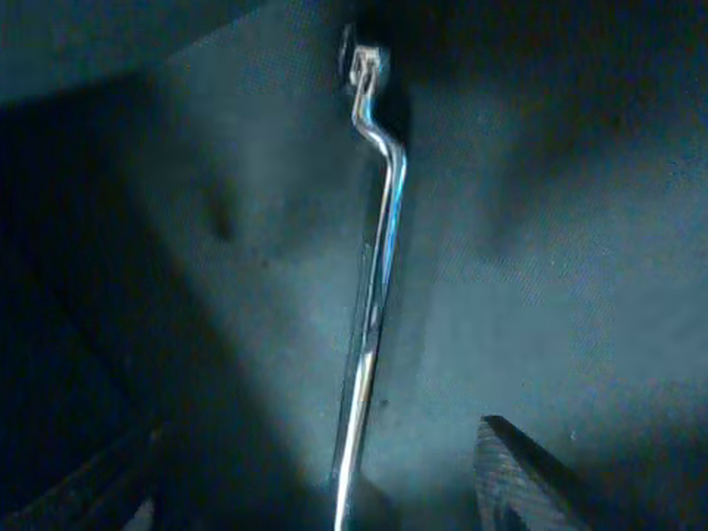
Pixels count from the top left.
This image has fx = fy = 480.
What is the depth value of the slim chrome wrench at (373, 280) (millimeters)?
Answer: 127mm
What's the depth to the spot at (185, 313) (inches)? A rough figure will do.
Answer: 5in
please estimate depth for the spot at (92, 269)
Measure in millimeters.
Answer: 126mm
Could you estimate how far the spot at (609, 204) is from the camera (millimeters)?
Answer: 120mm
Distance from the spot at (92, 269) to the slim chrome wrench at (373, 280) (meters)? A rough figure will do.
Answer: 0.08m
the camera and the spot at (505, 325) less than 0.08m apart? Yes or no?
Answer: No
